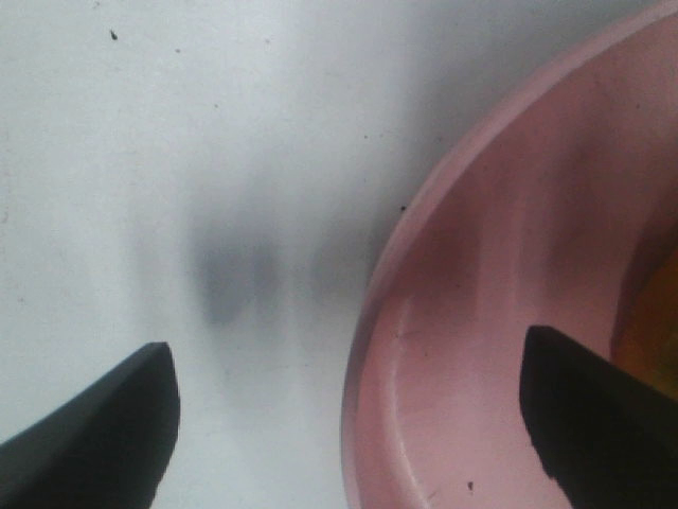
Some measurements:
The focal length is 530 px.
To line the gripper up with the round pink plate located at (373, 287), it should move 0.9 cm right and 1.3 cm up.
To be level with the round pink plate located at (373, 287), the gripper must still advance 1.6 cm.
